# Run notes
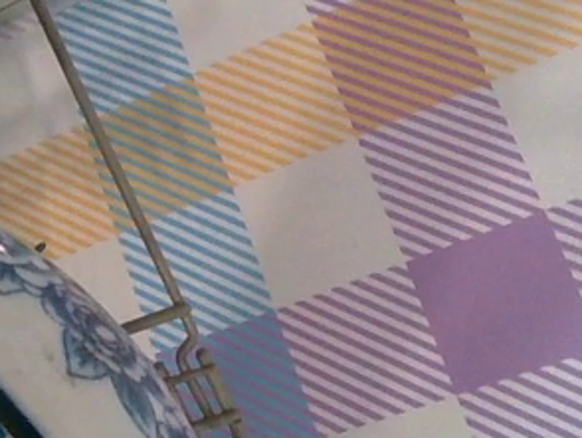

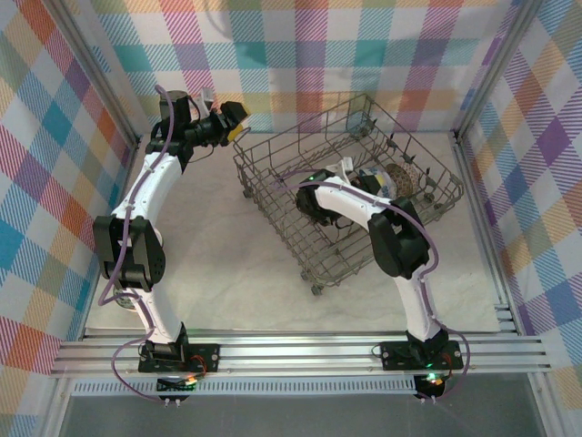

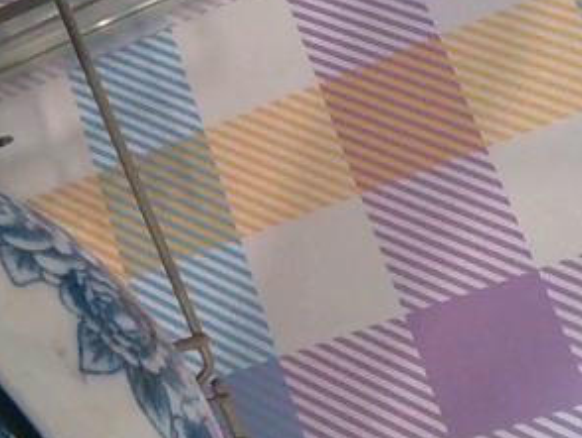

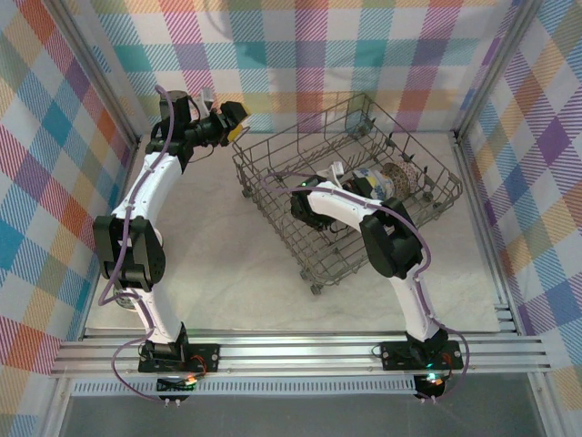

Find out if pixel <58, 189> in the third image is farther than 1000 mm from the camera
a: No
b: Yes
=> a
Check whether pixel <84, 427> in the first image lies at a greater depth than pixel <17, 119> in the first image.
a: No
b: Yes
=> a
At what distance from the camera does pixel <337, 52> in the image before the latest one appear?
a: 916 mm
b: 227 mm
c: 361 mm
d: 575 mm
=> d
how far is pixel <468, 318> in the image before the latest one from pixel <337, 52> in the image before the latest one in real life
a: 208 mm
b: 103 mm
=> a
